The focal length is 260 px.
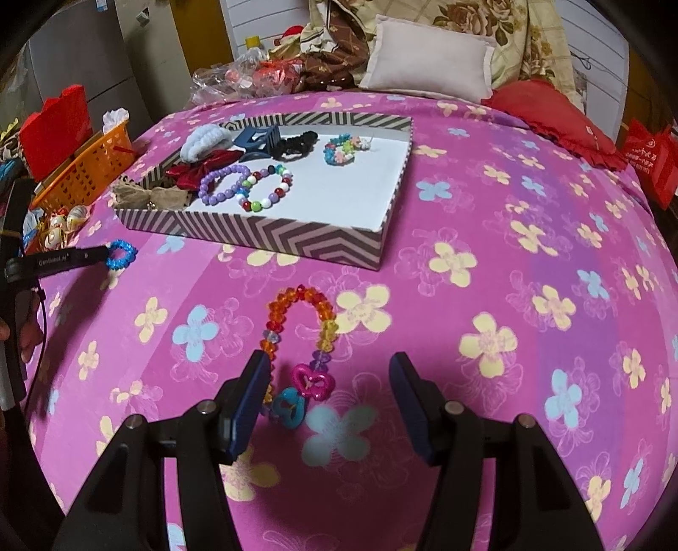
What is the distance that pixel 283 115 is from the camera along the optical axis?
30.6cm

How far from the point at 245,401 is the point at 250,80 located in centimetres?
98.7

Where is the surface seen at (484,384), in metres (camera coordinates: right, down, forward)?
(0.089, 0.053, 0.120)

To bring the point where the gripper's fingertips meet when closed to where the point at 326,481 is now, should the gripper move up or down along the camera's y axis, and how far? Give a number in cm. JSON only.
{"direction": "down", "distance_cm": 5.9}

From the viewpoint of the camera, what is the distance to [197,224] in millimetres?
197

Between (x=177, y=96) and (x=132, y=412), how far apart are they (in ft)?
5.869

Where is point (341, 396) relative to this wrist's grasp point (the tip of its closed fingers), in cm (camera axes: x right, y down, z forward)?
(0.7, 2.0, 0.1)

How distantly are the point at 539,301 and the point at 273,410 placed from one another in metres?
0.192

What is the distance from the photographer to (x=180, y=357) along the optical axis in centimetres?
15.3

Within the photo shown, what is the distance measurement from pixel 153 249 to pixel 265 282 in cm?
15.2

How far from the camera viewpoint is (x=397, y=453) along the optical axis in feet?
0.354

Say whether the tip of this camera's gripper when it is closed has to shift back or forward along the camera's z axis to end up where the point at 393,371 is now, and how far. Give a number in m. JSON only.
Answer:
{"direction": "back", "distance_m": 0.023}

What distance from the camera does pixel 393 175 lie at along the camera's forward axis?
0.238 metres

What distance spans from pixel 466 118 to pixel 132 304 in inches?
21.87

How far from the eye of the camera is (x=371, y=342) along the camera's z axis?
0.478 feet

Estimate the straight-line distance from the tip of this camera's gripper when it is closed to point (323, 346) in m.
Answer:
0.016

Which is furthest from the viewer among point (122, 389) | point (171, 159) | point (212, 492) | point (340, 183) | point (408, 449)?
point (171, 159)

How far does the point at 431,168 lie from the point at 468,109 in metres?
0.249

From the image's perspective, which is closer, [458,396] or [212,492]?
[212,492]

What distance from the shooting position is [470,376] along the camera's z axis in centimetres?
12.5

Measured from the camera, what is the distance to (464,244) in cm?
18.0

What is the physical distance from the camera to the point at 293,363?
14.4 centimetres

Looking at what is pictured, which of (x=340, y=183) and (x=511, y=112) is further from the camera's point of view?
(x=511, y=112)

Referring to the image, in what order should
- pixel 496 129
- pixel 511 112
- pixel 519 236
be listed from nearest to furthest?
pixel 519 236 < pixel 496 129 < pixel 511 112

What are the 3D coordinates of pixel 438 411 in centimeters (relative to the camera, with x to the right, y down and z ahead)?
(3.7, 4.0, 7.3)

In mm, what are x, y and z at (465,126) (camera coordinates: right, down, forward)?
(235, -276, 327)
